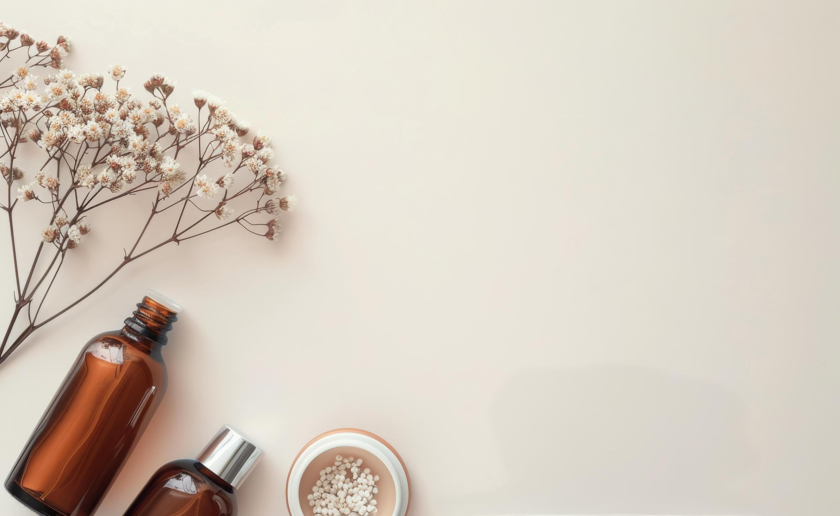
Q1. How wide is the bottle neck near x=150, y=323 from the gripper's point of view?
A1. 1.9 cm

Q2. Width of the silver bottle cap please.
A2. 2.0 cm

